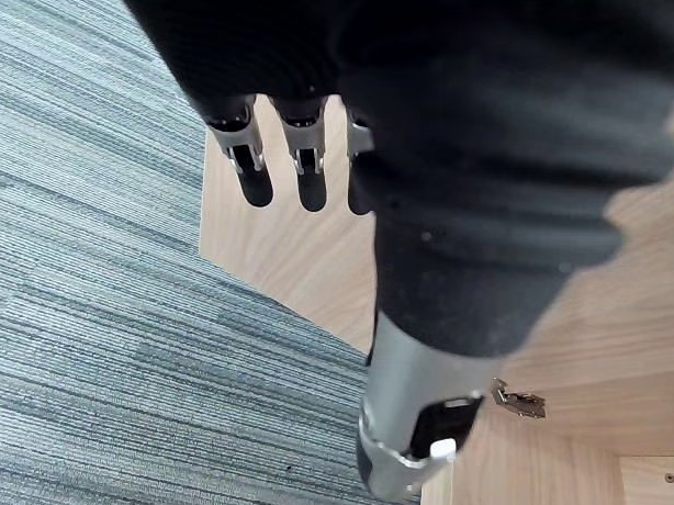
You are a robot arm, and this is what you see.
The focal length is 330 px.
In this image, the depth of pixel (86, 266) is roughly 45.7 cm.
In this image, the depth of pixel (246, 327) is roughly 49.6 cm.
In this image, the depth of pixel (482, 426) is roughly 49.4 cm.
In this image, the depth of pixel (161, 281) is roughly 48.2 cm.
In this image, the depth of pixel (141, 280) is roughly 47.3 cm.
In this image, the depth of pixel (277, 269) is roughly 40.1 cm.
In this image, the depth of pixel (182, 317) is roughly 47.0 cm.
